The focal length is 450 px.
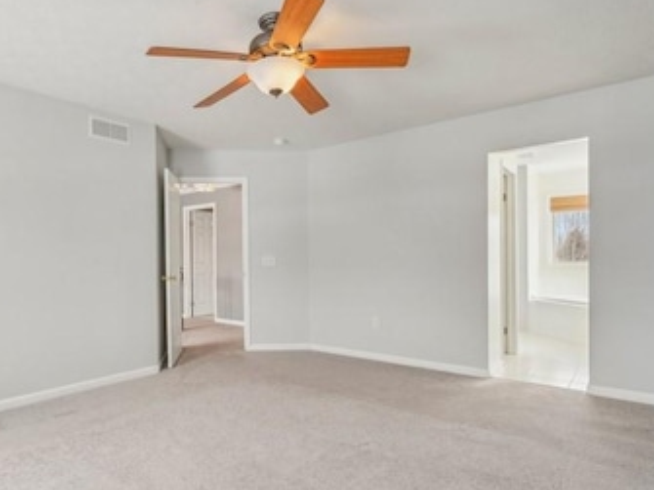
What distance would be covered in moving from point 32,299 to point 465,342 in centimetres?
387

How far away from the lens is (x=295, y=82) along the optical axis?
95.4 inches

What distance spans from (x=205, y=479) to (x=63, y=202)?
2532mm

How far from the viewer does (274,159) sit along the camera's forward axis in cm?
546

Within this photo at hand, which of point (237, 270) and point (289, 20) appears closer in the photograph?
point (289, 20)

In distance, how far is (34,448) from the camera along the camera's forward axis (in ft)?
7.69

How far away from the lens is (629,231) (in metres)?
3.85

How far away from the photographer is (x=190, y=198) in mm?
7640

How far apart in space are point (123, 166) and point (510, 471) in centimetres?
368

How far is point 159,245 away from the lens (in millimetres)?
4340

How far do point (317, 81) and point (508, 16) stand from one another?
1.28 m

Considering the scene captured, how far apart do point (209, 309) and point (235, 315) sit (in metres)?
0.99

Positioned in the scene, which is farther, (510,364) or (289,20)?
(510,364)

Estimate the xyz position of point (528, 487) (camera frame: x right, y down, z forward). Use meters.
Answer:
(0.93, 1.17, 2.27)

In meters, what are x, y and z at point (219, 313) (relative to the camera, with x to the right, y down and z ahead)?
(-1.93, 1.20, 7.50)

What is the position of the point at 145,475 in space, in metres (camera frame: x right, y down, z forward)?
(-0.95, 1.19, 2.12)

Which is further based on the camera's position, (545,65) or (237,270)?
(237,270)

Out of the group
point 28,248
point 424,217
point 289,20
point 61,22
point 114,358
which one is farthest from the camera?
point 424,217

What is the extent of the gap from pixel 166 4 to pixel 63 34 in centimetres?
73

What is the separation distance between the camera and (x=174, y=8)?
2.28m

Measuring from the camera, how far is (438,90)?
12.5ft

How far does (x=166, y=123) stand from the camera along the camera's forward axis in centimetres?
418

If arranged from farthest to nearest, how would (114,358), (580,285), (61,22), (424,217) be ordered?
1. (580,285)
2. (424,217)
3. (114,358)
4. (61,22)
